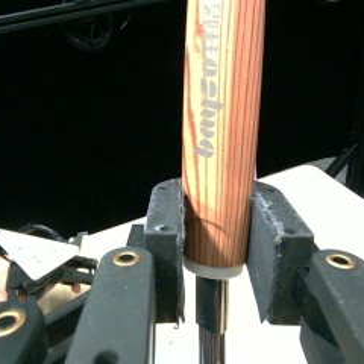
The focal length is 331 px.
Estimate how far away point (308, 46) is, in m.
1.264
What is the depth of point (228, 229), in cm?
9.1
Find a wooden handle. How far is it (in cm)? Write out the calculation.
Pixel: (222, 129)
Opposite edges: (182, 137), (256, 140)
Size in the image = √((256 - 182)² + (140 - 137)²) = 74 px
Real size ≈ 2.0 cm
Depth = focal length × real size / size in the image = 331 × 2.0 / 74 = 8.9 cm
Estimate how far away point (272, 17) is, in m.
1.171
